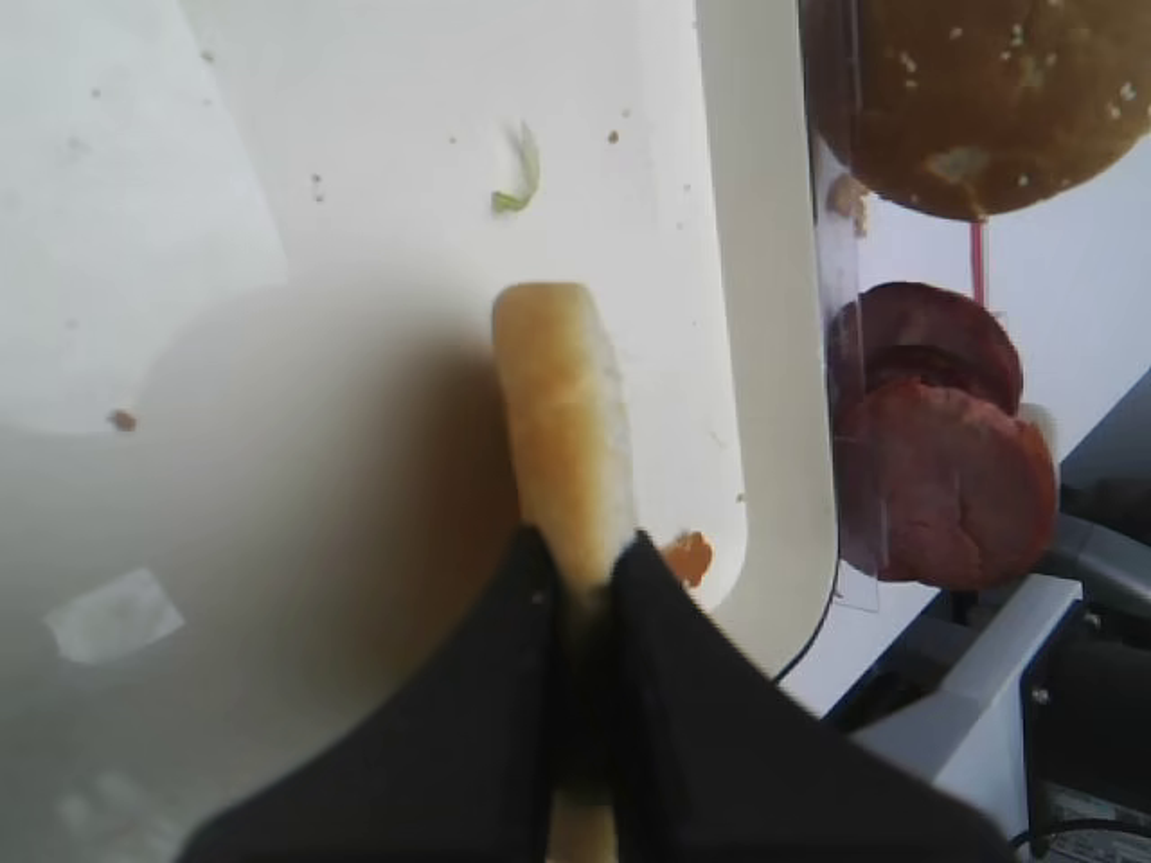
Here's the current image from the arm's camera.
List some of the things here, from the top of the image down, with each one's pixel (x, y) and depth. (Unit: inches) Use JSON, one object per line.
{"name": "green lettuce scrap", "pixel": [527, 148], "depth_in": 7.4}
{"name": "red salami slice", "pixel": [930, 365], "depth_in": 10.1}
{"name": "white tray", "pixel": [196, 601], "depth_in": 5.6}

